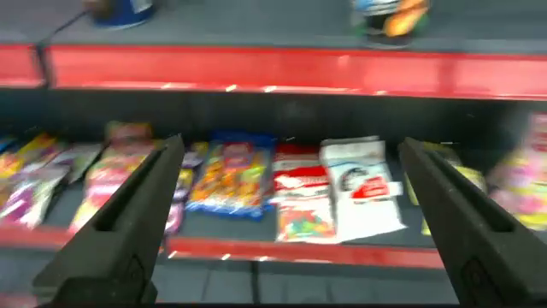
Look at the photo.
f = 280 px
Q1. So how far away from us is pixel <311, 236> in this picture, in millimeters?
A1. 554 mm

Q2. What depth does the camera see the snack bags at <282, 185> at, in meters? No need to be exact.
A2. 0.60 m

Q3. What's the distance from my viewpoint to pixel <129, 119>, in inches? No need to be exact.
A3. 29 in

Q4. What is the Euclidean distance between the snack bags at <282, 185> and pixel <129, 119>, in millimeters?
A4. 444 mm

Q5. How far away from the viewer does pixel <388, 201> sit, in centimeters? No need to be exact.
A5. 58 cm

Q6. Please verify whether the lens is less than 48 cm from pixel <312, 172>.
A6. nope

